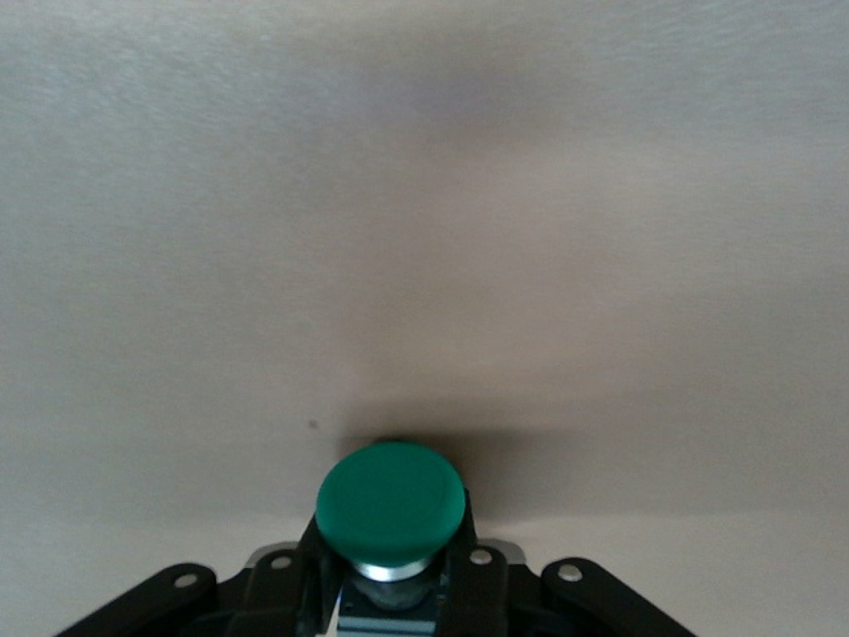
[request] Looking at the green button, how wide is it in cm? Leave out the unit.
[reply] 3.5
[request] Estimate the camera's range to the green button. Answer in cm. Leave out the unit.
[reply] 12.9
